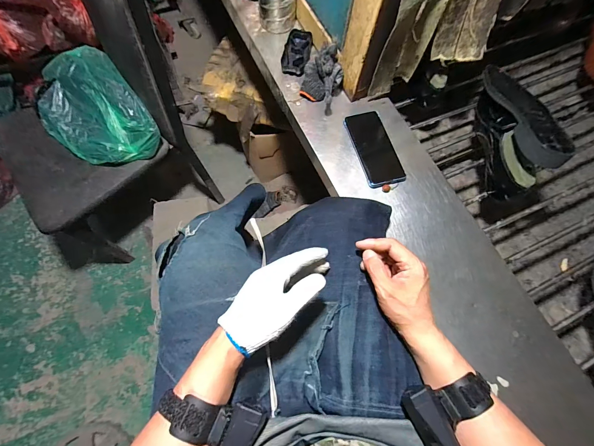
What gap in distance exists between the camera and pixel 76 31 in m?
0.941

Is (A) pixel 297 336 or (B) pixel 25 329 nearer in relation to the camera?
(A) pixel 297 336

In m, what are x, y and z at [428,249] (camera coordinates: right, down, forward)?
(0.233, 0.046, 0.510)

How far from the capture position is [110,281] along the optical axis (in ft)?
3.679

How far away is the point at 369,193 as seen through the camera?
1.757 ft

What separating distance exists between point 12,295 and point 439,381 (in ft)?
4.772

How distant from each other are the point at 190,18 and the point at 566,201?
1.808 m

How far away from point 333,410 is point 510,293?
36.4cm

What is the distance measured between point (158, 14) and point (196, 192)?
96.3 cm

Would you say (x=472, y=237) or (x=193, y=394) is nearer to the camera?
(x=193, y=394)

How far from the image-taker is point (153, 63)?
0.635m

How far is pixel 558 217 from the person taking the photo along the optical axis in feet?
2.296

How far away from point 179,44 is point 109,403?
1.687 metres

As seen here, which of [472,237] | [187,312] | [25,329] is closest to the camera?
[187,312]

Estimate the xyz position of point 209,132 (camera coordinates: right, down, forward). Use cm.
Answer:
(-41.7, -43.3, 137.8)

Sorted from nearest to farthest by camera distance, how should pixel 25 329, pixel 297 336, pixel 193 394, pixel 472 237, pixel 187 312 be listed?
1. pixel 193 394
2. pixel 187 312
3. pixel 297 336
4. pixel 472 237
5. pixel 25 329

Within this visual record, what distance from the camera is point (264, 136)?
1030 millimetres

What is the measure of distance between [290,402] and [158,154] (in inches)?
30.26

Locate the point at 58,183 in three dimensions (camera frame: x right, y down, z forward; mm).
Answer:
(-671, -111, 810)

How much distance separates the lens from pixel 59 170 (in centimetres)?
81.2

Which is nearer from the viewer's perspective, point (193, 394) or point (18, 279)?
point (193, 394)

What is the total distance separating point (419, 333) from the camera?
0.355m

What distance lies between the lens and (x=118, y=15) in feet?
1.864
